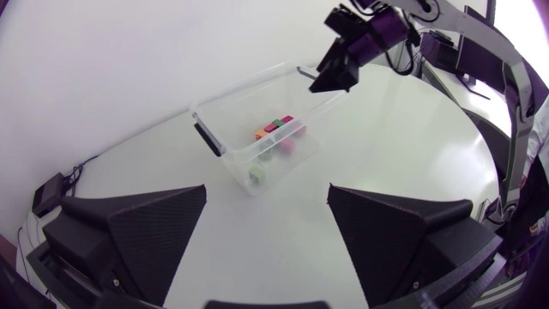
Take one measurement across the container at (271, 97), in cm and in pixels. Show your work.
True size ≈ 23.8 cm
Opposite edges: (247, 80), (306, 158)
Apparent size = √((306 − 247)² + (158 − 80)²) = 98 px
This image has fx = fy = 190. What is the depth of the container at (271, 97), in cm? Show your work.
Depth = focal length × true size / apparent size = 190 × 23.8 / 98 = 46.1 cm
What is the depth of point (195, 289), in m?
0.27
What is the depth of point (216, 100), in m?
0.40
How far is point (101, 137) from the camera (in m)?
0.52
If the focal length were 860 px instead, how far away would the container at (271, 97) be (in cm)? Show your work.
Depth = focal length × true size / apparent size = 860 × 23.8 / 98 = 208.9 cm
